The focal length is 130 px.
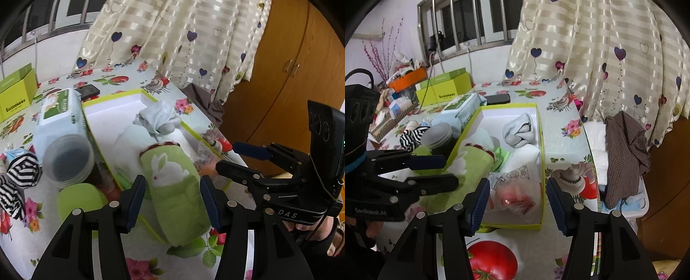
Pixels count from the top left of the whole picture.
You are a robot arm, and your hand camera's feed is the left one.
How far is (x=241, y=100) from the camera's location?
80.9 cm

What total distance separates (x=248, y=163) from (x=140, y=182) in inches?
40.61

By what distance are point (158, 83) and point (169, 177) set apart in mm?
335

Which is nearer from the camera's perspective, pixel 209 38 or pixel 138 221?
pixel 138 221

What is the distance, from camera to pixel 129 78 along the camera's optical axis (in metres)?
0.416

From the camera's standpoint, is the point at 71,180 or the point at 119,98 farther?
the point at 119,98

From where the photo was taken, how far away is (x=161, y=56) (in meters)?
0.535

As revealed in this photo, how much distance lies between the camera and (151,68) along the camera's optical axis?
1.321 feet

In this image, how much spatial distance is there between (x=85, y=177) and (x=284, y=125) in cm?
97.6

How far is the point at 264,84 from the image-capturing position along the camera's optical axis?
650 mm

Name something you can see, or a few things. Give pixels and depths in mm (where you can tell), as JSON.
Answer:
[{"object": "green disc", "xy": [79, 197], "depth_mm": 91}, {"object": "striped black-and-white cloth", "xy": [19, 178]}, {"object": "wipes pack", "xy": [58, 112]}, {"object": "grey-lidded jar", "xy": [66, 162], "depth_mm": 114}, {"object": "lime-edged white box", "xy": [112, 103], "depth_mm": 270}, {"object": "white rabbit", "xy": [170, 168], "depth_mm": 135}]

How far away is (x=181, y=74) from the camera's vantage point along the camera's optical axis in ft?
2.284

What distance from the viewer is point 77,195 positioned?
0.092 metres

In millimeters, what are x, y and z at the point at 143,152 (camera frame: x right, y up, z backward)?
(-34, -9, -155)

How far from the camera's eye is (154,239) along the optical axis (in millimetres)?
133

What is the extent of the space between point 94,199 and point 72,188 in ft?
0.085

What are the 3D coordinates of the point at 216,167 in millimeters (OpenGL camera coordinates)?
(52, -26, -144)

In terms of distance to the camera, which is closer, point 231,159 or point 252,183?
point 252,183
